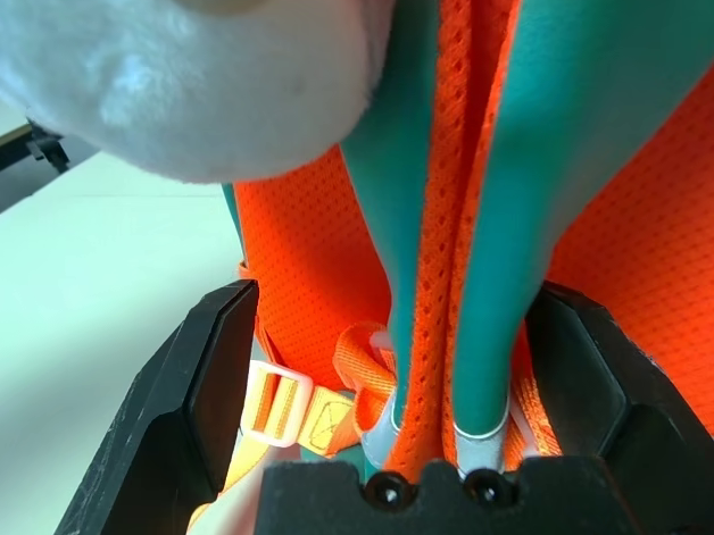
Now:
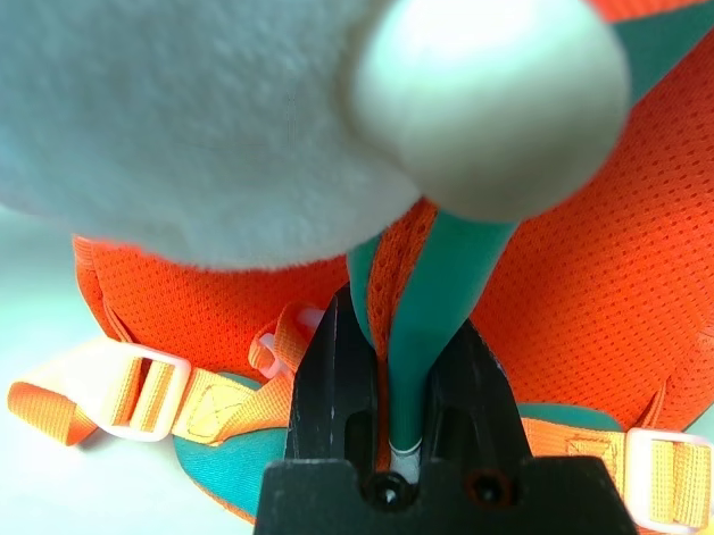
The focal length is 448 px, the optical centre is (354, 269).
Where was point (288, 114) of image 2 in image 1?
out of view
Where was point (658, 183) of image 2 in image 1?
out of view
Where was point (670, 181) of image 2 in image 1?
out of view
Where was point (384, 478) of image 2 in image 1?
on the gripper
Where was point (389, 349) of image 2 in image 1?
moved
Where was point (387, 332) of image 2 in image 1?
moved
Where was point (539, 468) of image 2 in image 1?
on the gripper
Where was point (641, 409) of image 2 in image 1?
out of view
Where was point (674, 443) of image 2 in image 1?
out of view
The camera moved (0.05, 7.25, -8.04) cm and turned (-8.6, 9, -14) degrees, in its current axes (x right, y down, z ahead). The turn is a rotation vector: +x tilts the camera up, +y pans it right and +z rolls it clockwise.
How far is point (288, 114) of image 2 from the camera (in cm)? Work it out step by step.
Match in image 1: out of view, so can't triangulate
Estimated depth ≈ 5.4 cm
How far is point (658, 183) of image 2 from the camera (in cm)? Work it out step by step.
Match in image 1: out of view, so can't triangulate
Estimated depth ≈ 10.6 cm
